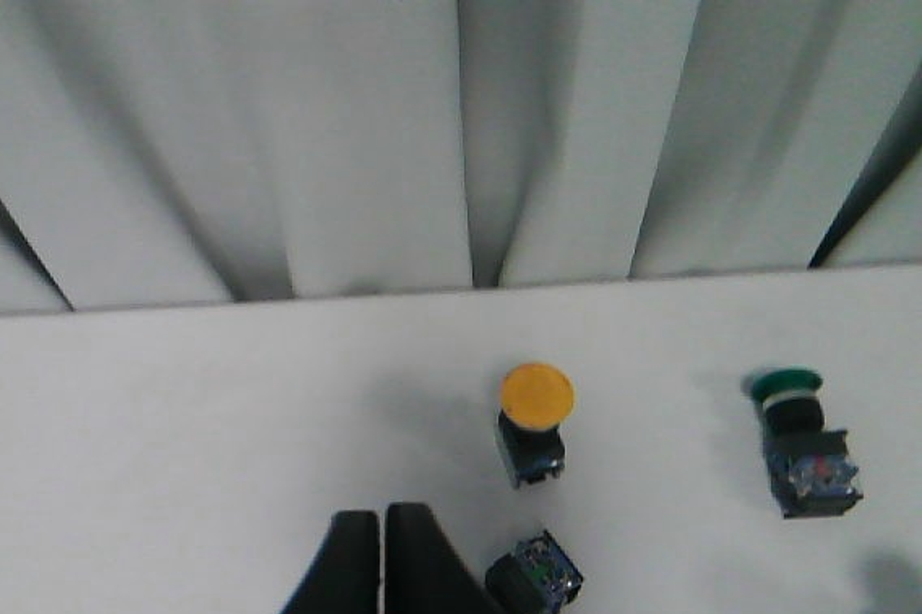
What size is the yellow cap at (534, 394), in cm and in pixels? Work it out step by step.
Physical size ≈ 3.7 cm
Endpoints: (511, 371), (561, 420)
Size in pixels = √((561 - 511)² + (420 - 371)²) = 70 px
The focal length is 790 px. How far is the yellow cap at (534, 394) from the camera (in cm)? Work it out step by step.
Depth = focal length × physical size / size in pixels = 790 × 3.7 / 70 = 41.8 cm
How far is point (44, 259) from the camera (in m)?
0.509
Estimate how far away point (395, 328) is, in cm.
54.0
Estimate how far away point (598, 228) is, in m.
0.490
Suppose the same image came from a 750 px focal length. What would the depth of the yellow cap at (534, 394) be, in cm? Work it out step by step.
Depth = focal length × physical size / size in pixels = 750 × 3.7 / 70 = 39.6 cm
